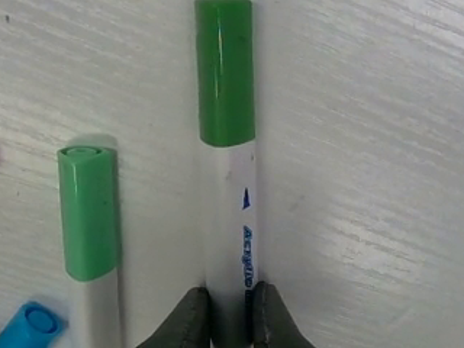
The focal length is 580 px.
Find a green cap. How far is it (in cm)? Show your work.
Pixel: (224, 18)
Opposite edges: (197, 73), (252, 71)
Size in pixels = √((252 - 197)² + (73 - 71)²) = 55 px
Actual size ≈ 1.2 cm
Depth = focal length × actual size / size in pixels = 580 × 1.2 / 55 = 12.7 cm
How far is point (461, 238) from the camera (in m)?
0.143
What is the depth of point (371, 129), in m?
0.133
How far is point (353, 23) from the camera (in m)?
0.124
